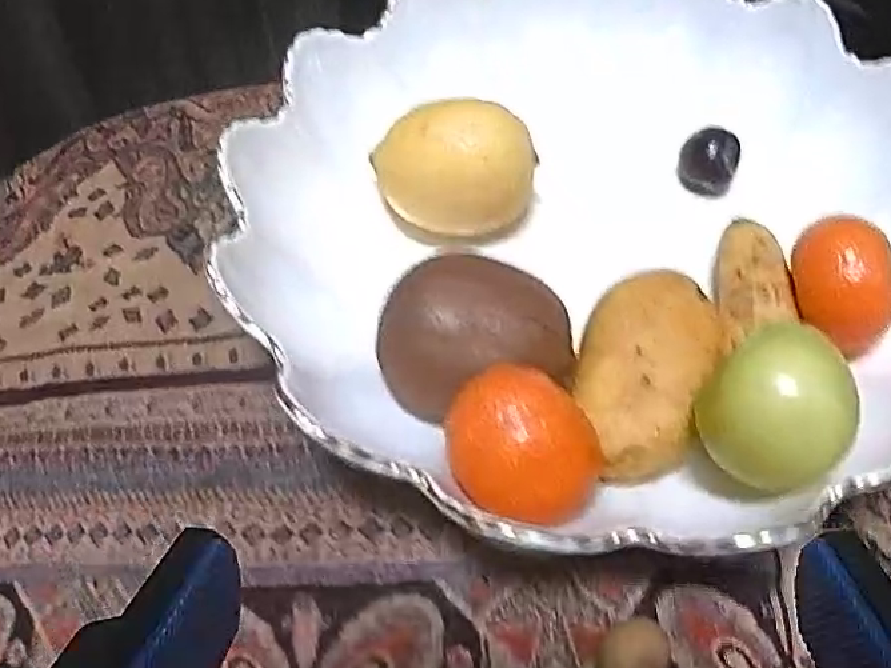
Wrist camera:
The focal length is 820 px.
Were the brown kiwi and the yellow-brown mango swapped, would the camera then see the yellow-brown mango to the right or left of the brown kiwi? left
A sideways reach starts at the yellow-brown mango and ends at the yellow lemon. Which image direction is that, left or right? left
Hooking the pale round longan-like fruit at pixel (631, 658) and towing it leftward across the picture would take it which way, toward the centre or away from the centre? toward the centre
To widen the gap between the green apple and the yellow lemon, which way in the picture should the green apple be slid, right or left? right
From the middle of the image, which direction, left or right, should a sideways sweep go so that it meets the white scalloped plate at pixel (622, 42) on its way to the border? right
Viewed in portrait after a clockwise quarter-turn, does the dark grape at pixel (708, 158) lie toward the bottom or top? bottom
